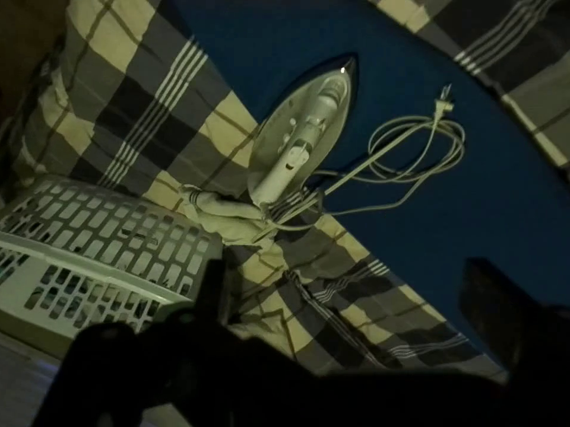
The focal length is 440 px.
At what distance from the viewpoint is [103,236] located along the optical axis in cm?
85.4

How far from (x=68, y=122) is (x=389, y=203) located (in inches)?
25.57

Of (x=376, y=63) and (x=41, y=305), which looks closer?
(x=376, y=63)

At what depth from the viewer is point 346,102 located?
60.6cm

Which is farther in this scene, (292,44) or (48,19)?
(48,19)

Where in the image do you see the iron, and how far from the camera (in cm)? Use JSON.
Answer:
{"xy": [297, 134], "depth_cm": 57.7}

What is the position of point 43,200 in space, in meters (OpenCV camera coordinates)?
(-0.511, -0.027, 0.901)

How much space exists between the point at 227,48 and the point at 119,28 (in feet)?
0.609

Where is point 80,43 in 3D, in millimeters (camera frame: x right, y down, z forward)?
(-341, -284, 715)

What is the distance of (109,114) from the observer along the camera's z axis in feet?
2.599

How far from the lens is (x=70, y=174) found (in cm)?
98.2

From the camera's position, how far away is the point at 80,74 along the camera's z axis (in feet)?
2.450

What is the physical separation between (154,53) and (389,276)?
0.652 meters

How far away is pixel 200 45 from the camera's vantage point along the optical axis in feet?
2.101

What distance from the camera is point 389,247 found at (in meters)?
0.881

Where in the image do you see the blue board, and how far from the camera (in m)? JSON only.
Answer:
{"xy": [477, 225], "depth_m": 0.773}

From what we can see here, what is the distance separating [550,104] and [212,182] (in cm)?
56.9

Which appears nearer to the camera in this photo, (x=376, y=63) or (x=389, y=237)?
(x=376, y=63)

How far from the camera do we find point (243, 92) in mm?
682
